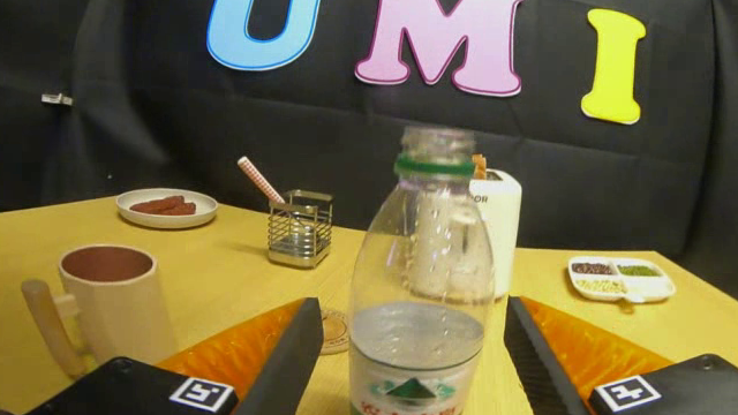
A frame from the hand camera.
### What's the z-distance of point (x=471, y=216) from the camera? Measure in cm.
15 cm

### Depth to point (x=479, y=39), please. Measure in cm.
65 cm

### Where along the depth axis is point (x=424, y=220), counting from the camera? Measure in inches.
6 in

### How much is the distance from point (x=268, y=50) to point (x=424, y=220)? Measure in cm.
74 cm

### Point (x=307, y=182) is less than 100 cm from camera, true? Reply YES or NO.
YES

